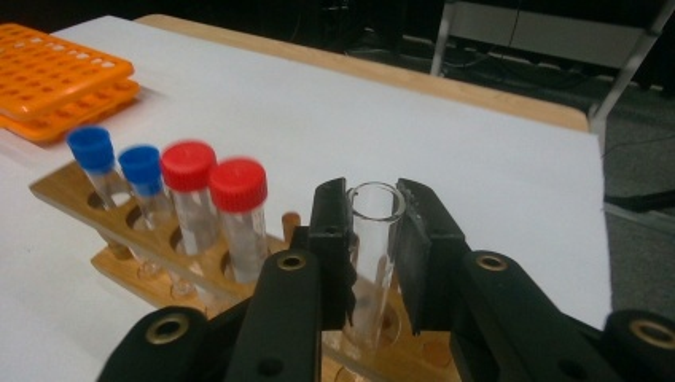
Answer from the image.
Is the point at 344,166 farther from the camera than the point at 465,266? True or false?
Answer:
True.
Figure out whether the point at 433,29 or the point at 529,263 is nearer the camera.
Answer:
The point at 529,263.
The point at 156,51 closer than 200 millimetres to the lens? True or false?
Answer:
False.
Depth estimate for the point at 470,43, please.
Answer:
2024 millimetres.
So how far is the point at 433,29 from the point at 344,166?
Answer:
2069 millimetres.
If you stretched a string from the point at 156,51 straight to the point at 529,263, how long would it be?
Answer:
559 millimetres.
